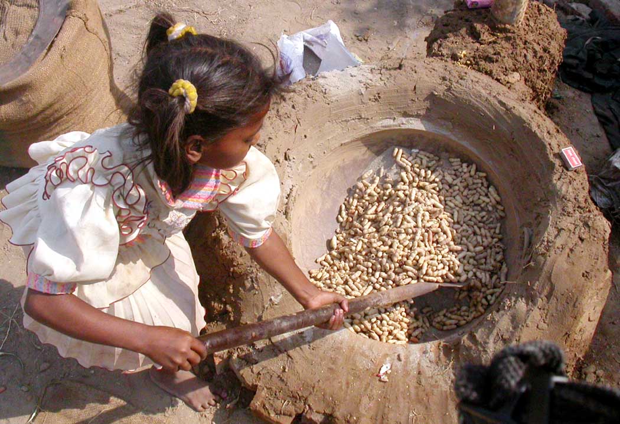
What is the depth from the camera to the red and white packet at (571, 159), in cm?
231.1
